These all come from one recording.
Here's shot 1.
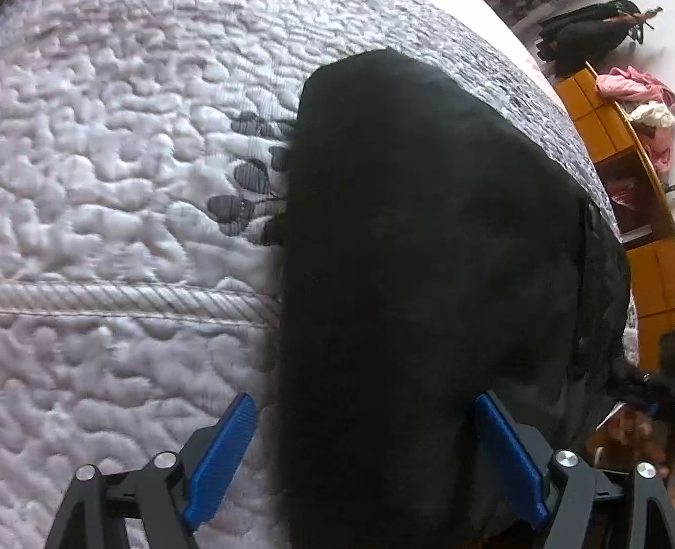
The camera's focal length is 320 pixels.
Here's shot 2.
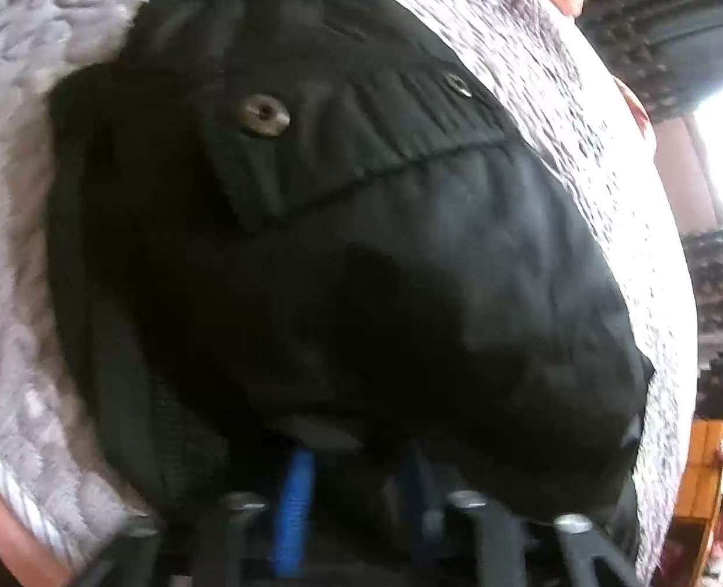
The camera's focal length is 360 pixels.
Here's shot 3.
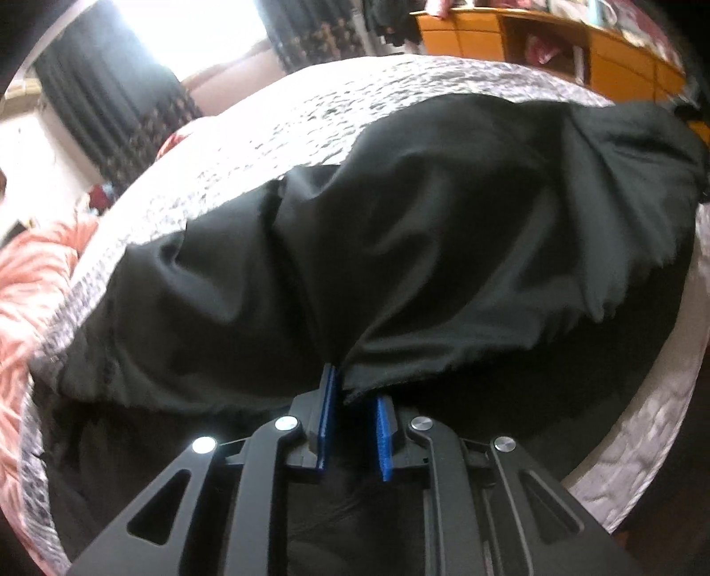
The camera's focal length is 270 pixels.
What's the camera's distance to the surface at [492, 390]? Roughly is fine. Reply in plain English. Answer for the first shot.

Looks like 11 centimetres.

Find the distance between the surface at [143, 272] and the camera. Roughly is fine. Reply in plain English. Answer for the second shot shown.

9 centimetres.

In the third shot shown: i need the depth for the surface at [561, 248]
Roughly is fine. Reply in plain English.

11 centimetres, roughly.

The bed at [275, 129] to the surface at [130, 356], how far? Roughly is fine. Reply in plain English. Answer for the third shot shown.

Just about 45 centimetres.

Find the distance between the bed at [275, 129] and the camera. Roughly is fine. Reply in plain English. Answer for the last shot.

Roughly 40 centimetres.

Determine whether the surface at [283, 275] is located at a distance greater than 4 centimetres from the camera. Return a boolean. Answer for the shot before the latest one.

True

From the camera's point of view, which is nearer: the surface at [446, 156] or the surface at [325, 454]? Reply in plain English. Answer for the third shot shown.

Going with the surface at [325, 454].

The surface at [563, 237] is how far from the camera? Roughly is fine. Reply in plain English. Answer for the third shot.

Estimated at 11 centimetres.

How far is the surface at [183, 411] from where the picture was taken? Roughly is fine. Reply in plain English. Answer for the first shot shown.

Estimated at 13 centimetres.

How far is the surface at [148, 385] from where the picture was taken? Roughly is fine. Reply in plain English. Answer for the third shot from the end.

The surface at [148, 385] sits about 12 centimetres away.

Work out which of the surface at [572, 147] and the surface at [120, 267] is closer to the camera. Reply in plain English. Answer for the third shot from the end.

The surface at [120, 267] is in front.

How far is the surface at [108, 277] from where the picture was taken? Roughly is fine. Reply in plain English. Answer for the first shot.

13 centimetres from the camera.

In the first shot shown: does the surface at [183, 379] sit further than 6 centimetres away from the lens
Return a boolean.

True

